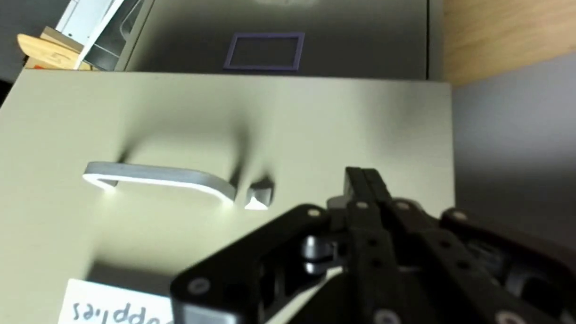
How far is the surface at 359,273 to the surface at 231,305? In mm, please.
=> about 34 millimetres
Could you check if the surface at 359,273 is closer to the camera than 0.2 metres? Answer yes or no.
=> yes
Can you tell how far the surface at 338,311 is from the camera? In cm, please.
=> about 7 centimetres
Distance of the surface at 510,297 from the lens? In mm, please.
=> about 74 millimetres
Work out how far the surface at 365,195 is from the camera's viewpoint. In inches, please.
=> about 6 inches
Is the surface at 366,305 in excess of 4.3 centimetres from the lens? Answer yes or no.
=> yes
